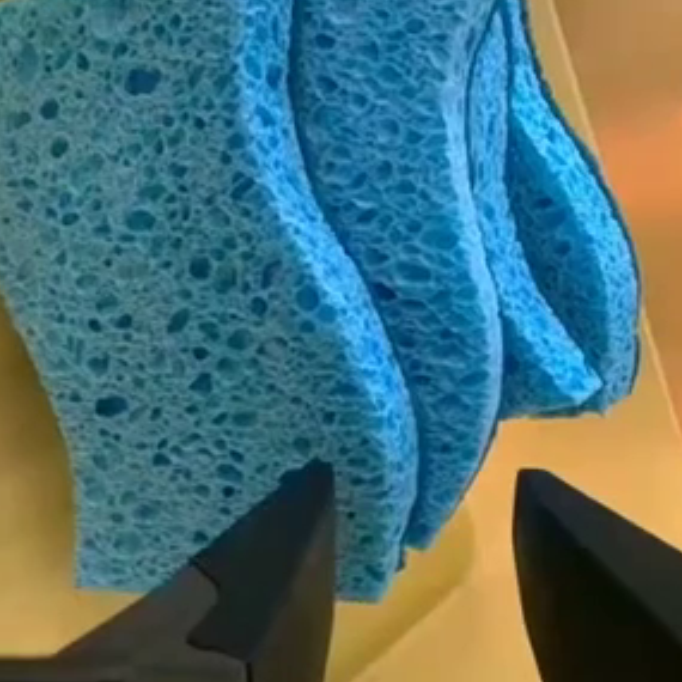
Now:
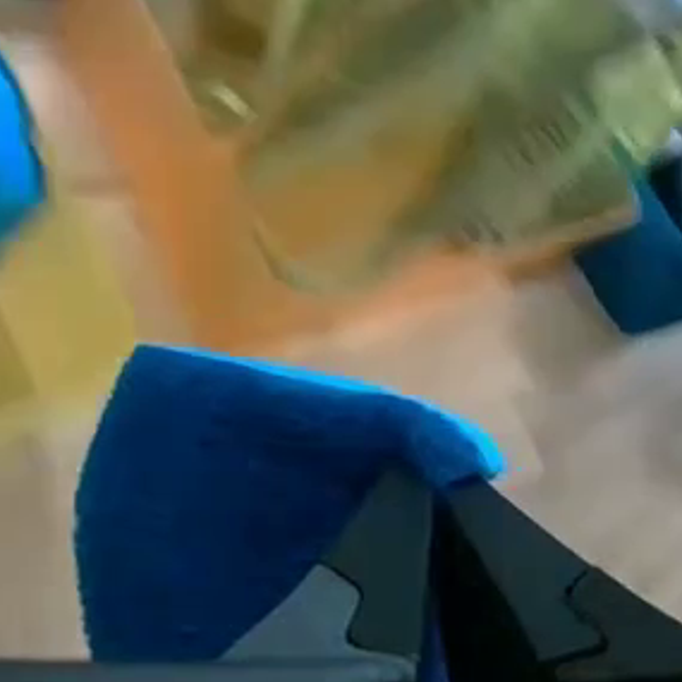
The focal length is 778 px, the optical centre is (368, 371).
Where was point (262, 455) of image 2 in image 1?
moved
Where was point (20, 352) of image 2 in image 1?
hidden
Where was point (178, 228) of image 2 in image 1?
hidden
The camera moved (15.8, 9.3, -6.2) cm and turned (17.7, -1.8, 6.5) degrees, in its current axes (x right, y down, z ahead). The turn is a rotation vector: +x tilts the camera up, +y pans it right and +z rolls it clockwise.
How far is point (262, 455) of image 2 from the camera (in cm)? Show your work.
Match in image 1: it moved, so can't triangulate
Depth by eye ≈ 11.5 cm
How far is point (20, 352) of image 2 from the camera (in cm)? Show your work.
Match in image 1: hidden, so can't triangulate
Depth by eye ≈ 26.4 cm
